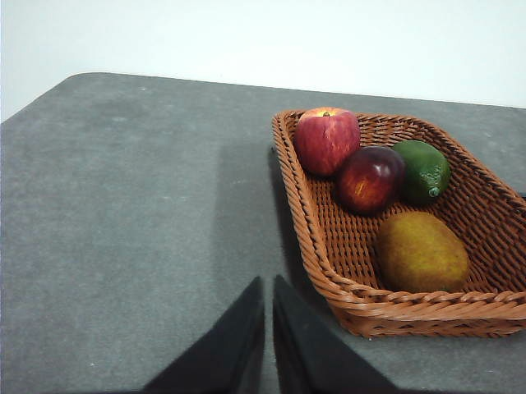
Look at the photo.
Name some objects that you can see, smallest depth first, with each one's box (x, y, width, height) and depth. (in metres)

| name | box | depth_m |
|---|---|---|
| brown wicker basket | [273, 110, 253, 227] | 0.305 |
| red apple | [335, 146, 70, 69] | 0.324 |
| green avocado | [392, 140, 58, 65] | 0.347 |
| red apple | [293, 107, 67, 69] | 0.365 |

